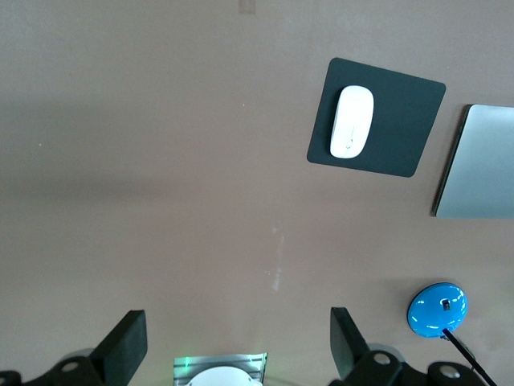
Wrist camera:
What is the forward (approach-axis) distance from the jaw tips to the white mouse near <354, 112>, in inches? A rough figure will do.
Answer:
roughly 13 inches
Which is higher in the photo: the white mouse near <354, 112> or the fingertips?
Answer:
the white mouse near <354, 112>
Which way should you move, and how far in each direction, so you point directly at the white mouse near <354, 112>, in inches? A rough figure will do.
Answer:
right: 6 inches, then up: 6 inches
